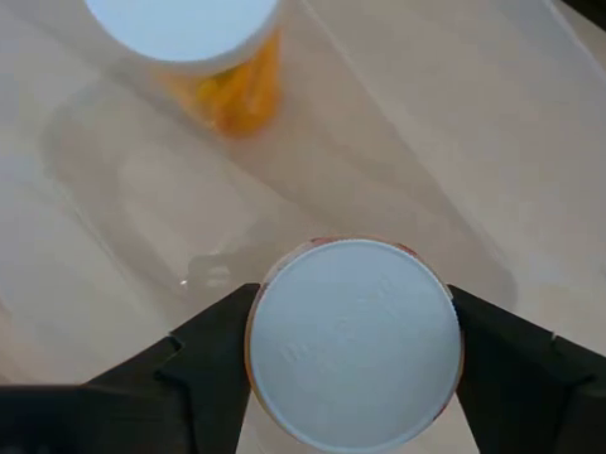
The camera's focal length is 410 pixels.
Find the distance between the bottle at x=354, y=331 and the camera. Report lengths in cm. 8.3 cm
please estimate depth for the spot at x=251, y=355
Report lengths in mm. 82 mm
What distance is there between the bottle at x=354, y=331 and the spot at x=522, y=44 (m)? 0.149 m
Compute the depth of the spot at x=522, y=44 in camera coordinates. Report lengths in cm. 16.4 cm
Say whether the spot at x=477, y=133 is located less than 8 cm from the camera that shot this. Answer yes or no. no
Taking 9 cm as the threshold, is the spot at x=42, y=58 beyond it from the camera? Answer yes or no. yes
